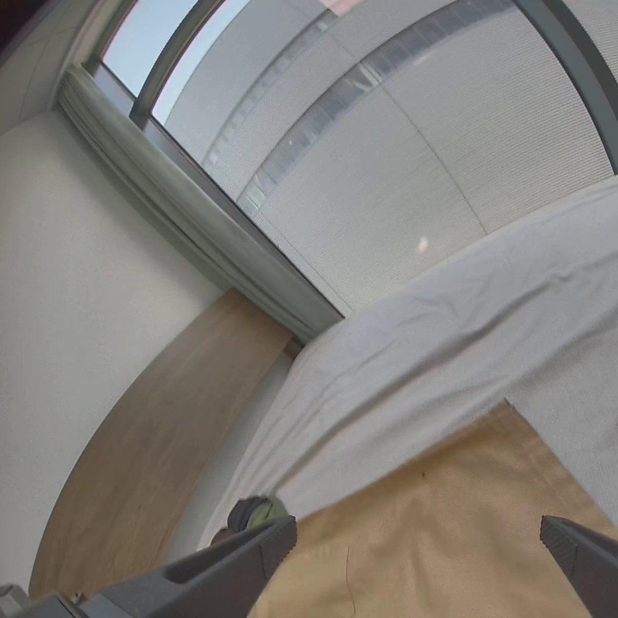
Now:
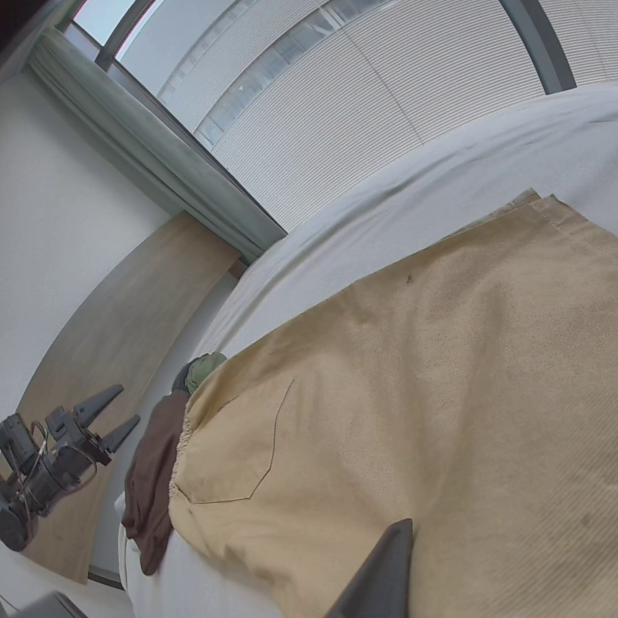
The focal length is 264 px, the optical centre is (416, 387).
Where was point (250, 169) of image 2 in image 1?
[300, 249]
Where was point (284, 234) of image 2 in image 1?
[338, 317]
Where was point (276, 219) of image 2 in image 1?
[329, 299]
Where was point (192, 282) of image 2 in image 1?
[244, 368]
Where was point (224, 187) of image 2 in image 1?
[274, 269]
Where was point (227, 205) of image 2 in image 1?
[278, 287]
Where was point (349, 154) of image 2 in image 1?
[404, 237]
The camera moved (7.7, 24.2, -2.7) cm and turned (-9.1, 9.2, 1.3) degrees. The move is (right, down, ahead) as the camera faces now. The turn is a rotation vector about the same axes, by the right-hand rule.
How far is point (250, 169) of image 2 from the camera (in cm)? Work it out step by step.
Same point in image 1: (300, 249)
Lens distortion: too large to triangulate
Depth ~ 85.6 cm
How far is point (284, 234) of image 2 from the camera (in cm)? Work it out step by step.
Same point in image 1: (338, 317)
Lens distortion: too large to triangulate
Depth ~ 108.4 cm
